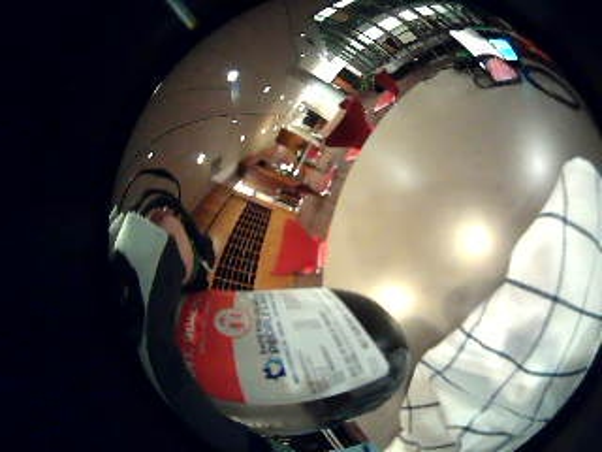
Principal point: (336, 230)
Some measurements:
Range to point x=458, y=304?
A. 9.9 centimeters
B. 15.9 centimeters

A. 9.9 centimeters

